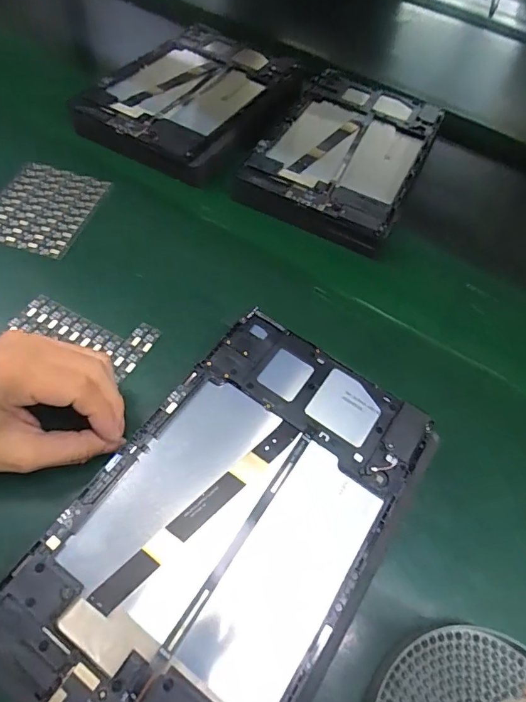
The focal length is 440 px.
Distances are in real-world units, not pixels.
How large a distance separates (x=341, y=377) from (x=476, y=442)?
10.9 cm

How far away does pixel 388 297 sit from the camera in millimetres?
366

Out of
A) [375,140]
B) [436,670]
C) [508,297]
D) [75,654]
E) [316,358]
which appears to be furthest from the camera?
[375,140]

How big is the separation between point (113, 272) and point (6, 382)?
164mm

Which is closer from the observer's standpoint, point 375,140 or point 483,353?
point 483,353

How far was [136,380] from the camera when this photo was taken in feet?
1.010

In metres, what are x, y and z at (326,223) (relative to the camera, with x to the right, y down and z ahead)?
(0.057, -0.113, 0.387)

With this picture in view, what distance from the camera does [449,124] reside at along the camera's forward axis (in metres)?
0.519

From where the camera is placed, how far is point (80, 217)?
0.376 m

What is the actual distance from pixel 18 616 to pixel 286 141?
433 millimetres

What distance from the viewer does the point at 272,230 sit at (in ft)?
1.305

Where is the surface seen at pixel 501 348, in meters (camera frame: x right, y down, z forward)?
(0.193, -0.002, 0.353)

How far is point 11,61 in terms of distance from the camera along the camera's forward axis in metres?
0.608

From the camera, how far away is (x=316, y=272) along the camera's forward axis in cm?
37.5

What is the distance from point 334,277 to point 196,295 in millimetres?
118

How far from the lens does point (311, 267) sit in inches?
14.90

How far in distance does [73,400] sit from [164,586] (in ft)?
0.357

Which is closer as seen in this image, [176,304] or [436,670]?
[436,670]

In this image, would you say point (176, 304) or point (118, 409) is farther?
point (176, 304)

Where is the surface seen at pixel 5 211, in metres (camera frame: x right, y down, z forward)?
(-0.220, -0.119, 0.373)

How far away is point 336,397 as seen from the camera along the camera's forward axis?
0.288 m

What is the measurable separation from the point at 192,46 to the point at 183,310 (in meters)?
0.368

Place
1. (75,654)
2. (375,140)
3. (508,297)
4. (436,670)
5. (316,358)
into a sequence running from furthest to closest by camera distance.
1. (375,140)
2. (508,297)
3. (316,358)
4. (436,670)
5. (75,654)
